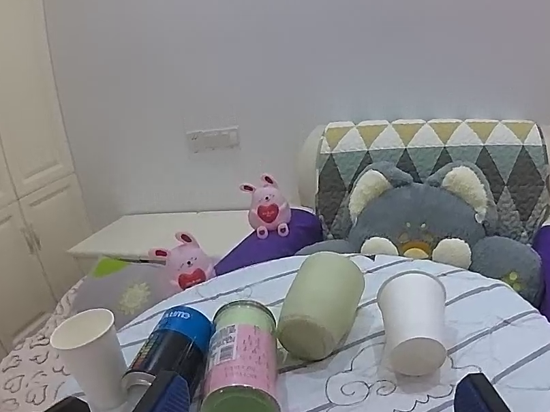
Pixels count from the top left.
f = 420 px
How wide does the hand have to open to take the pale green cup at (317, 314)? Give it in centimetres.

7.3cm

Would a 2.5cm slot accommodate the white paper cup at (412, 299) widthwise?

nope

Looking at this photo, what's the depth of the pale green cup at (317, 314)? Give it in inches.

16.0in

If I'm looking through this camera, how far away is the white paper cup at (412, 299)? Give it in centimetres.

39.5cm

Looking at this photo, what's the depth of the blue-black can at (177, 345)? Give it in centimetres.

38.7cm

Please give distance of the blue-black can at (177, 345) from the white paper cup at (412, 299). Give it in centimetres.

23.1cm

